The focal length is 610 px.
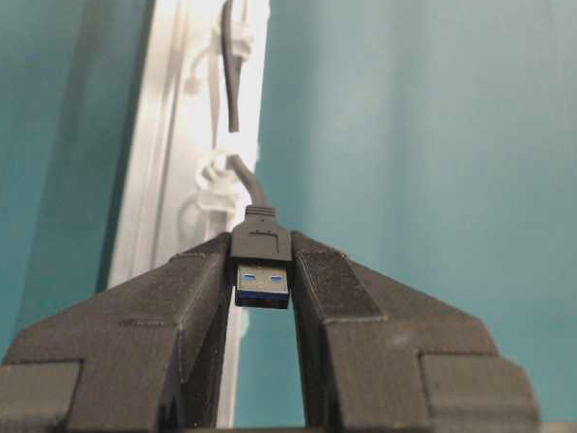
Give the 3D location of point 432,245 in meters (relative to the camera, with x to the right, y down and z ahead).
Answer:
(0.076, 0.015, 0.323)

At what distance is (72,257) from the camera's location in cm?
29.3

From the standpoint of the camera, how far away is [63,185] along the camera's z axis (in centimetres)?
30.6

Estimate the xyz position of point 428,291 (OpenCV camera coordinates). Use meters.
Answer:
(0.071, 0.038, 0.313)

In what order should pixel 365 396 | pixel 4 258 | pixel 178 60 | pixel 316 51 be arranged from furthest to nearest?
pixel 316 51, pixel 178 60, pixel 4 258, pixel 365 396

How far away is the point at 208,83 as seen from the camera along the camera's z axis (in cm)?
31.2

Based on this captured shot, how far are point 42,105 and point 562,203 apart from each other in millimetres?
287

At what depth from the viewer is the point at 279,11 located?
36.2 cm

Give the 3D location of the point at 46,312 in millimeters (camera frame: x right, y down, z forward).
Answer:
(-112, 45, 282)

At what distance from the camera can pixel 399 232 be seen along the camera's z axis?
0.322m

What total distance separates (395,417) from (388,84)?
1.003ft

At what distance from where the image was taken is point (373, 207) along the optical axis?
0.325 metres

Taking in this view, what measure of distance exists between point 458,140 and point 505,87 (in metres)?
0.050

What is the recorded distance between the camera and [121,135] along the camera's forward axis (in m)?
0.320

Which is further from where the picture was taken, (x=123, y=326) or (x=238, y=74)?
(x=238, y=74)

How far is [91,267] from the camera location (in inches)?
11.54

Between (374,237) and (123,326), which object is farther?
(374,237)

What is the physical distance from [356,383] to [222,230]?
0.214 meters

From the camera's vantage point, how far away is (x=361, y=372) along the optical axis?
0.075m

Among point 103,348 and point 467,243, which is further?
point 467,243

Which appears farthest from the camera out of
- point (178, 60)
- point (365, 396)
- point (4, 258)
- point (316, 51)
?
point (316, 51)

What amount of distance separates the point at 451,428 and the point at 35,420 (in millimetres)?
47

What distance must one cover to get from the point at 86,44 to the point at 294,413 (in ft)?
0.740
